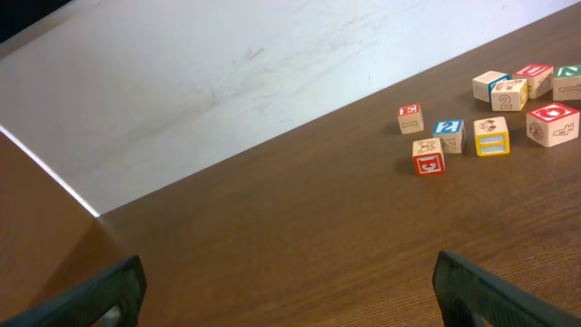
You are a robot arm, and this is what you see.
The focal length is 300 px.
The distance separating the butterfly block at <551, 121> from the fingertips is 0.333 meters.
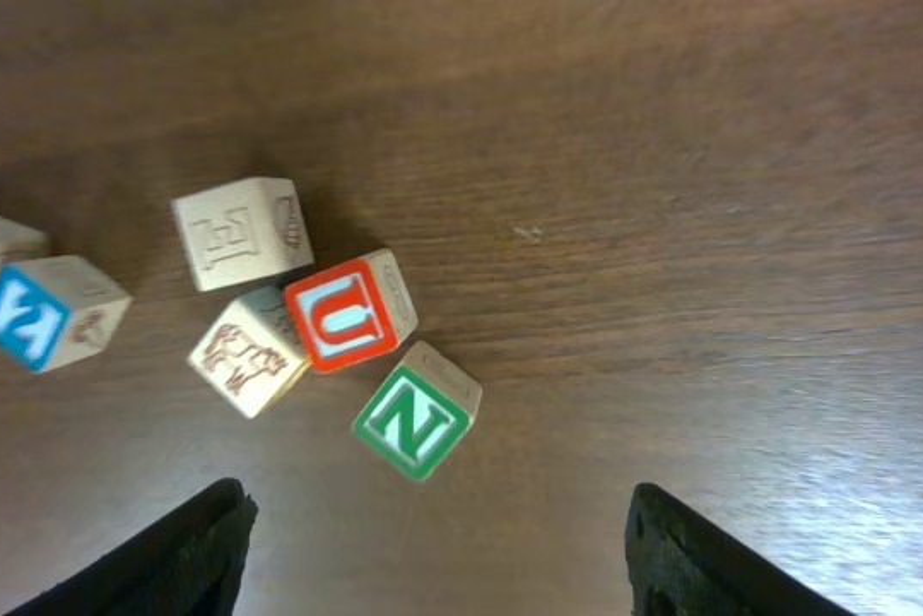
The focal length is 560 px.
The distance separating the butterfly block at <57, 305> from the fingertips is 0.167 meters.
